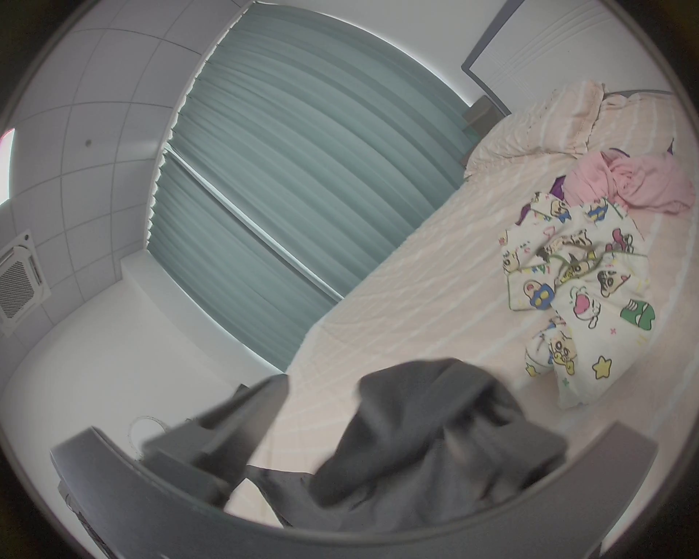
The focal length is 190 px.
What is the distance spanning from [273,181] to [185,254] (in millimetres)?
1556

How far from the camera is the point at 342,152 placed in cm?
118.2

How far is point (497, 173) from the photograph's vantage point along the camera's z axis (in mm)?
547

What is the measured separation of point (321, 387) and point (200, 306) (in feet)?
8.142

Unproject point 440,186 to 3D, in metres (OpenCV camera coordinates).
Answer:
(0.651, -0.668, 1.181)

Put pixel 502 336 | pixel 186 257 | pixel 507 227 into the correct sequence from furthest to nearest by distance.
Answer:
pixel 186 257
pixel 507 227
pixel 502 336

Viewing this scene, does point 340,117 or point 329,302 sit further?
point 329,302

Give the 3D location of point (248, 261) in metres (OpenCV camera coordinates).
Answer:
(-0.984, -0.185, 1.713)

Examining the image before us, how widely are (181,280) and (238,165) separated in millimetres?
1794

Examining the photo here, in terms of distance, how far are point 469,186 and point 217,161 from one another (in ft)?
6.374

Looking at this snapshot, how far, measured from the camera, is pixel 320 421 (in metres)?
0.466

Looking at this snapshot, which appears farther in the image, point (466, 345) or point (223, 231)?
point (223, 231)

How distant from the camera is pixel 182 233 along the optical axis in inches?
67.20

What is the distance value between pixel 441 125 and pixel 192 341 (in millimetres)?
3259

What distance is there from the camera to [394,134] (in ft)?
3.537

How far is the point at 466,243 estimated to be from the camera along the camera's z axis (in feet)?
1.640

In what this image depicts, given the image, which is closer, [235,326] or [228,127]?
[228,127]

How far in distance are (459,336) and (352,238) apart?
1.230 metres

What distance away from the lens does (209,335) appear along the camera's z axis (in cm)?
203.4

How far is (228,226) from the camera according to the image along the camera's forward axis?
157.8 cm

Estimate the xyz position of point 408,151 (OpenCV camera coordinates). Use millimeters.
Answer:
(412, -887, 1115)

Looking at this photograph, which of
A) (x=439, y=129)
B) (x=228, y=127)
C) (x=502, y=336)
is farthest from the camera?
(x=228, y=127)

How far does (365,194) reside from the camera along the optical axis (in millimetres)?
1295
